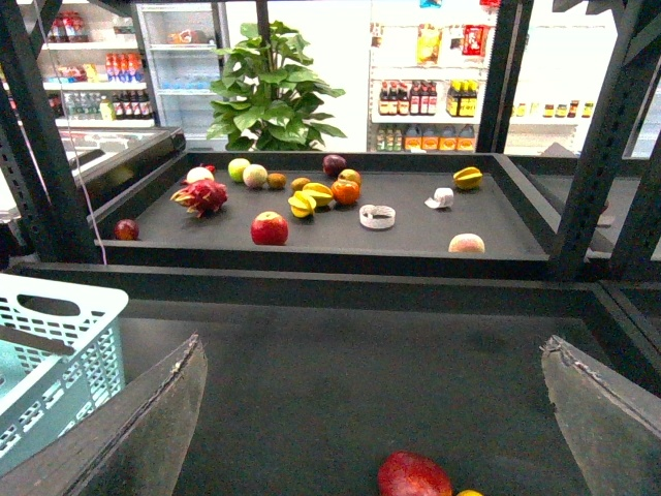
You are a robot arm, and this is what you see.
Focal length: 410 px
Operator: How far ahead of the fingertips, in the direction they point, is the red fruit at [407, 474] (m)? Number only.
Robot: 0.205
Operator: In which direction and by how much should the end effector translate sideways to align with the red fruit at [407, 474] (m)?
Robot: right 0.080
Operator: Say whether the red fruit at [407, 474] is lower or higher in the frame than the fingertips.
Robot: lower
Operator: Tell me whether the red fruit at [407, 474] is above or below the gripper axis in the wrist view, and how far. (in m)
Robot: down 0.391
